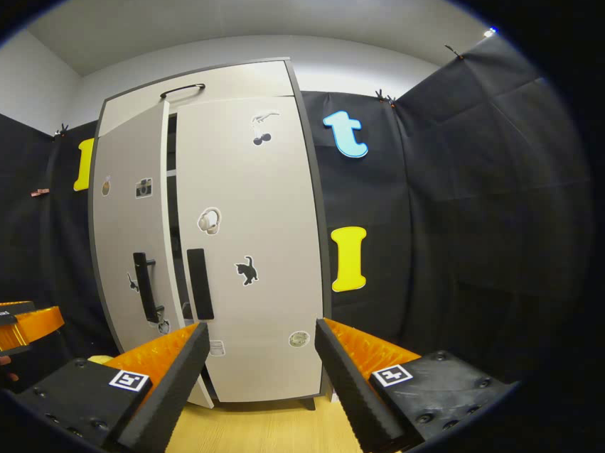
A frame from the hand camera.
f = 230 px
Measured from the camera, the shoe cabinet at [226, 82] is 42.2 centimeters away.
Measured from the camera, the surface at [257, 366] is 41.3 centimeters away.
Measured from the camera, the surface at [92, 203] is 36.0 centimeters away.
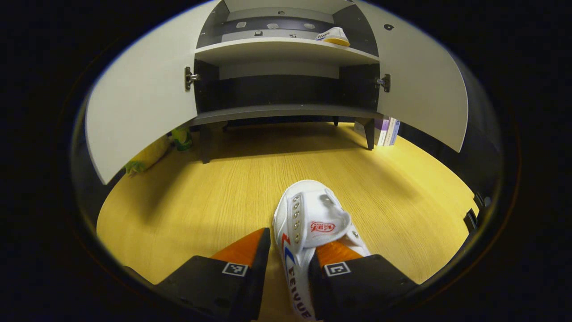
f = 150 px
Measured from the camera, the shoe cabinet at [286, 110] is 27.2 centimeters away.
Measured from the camera, the wooden floor at [215, 188] is 26.0 centimeters away.
Measured from the camera, the surface at [381, 74] is 23.9 centimeters away.
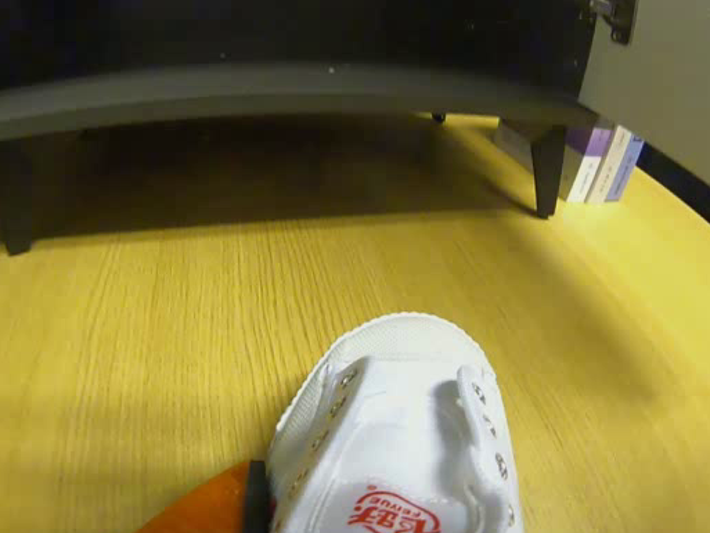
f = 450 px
Measured from the camera, the surface at [195, 363] is 24.2 centimeters away.
Measured from the camera, the surface at [482, 76] is 34.0 centimeters away.
Measured from the camera, the surface at [580, 89] is 31.6 centimeters away.
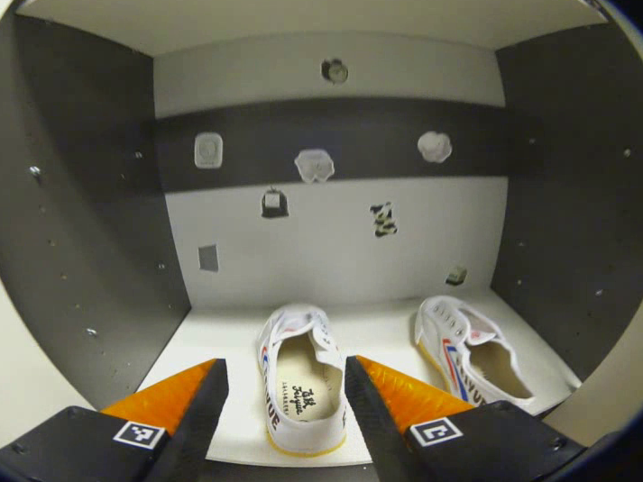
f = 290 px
Measured from the camera, the cabinet shelf at [374, 319] is 38.3 centimeters away.
Measured from the camera, the surface at [335, 18] is 23.3 centimeters away.
Measured from the camera, the surface at [350, 376] is 13.7 centimeters away.
